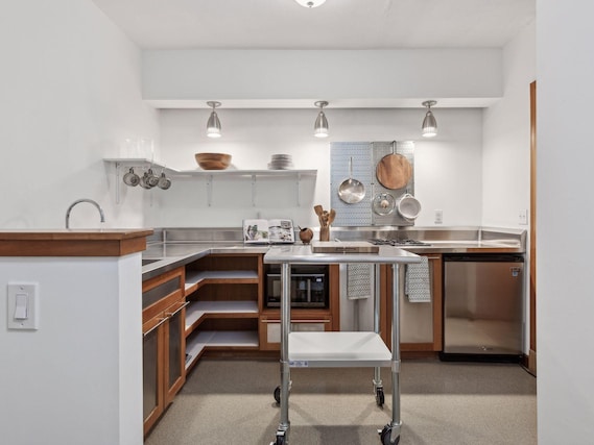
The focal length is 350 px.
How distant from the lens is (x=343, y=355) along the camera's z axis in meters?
1.77

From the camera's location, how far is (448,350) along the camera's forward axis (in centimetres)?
286

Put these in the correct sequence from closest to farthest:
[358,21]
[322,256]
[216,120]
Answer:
[322,256] < [358,21] < [216,120]

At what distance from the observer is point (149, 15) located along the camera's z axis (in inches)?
102

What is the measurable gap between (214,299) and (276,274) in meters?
0.70

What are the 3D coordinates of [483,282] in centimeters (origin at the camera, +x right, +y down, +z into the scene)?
(150, 49, 283)

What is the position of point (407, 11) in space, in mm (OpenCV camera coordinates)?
(803, -1529, 2560)

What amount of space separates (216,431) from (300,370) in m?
0.90

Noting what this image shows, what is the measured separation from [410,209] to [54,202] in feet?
9.63

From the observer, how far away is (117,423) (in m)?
0.91

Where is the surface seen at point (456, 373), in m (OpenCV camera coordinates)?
(1.21, 1.14, 2.67)

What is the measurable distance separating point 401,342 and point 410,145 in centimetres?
190

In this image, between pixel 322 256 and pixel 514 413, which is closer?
pixel 322 256

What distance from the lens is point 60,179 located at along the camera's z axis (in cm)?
206

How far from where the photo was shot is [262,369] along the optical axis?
274cm

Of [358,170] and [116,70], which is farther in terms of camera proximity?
[358,170]

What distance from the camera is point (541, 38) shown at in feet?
3.96

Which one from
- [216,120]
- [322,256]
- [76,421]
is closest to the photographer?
[76,421]

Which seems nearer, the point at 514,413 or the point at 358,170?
the point at 514,413

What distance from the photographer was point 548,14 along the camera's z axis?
3.81 feet

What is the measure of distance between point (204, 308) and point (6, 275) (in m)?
2.11

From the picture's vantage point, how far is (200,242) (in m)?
3.56

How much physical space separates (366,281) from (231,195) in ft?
5.29
